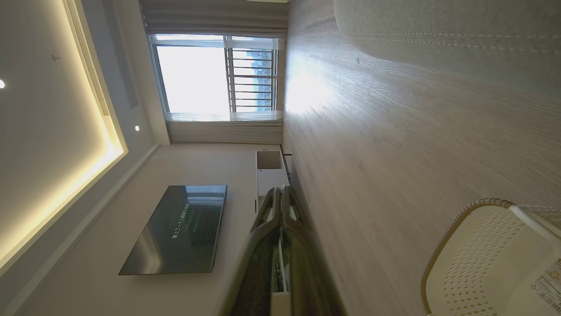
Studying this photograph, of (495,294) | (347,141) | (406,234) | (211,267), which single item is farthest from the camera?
(211,267)

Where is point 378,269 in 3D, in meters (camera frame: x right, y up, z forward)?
(0.407, -0.457, 0.884)

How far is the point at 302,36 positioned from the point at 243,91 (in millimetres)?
1723

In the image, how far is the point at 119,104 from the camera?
2.981m

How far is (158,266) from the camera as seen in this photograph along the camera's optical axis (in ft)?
5.762

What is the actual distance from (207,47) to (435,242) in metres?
3.687

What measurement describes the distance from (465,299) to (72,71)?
12.051 ft

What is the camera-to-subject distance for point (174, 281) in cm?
171.0

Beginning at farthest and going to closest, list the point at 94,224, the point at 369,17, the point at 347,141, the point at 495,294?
the point at 94,224, the point at 347,141, the point at 495,294, the point at 369,17

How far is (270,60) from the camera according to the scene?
11.311 ft

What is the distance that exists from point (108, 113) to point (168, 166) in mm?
1000

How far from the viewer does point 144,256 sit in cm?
182.9

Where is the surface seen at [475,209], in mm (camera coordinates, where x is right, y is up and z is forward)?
(314, -82, 338)

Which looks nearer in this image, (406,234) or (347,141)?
(406,234)

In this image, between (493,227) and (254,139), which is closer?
(493,227)

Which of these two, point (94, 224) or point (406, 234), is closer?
point (406, 234)

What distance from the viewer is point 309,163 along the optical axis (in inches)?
78.37

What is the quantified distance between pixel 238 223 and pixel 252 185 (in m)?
0.606

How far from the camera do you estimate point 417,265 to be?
662 millimetres

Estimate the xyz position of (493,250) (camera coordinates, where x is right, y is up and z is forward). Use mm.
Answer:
(387, -168, 376)

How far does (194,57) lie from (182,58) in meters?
0.198

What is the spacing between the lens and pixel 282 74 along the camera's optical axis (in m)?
3.439

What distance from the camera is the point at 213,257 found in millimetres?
1812
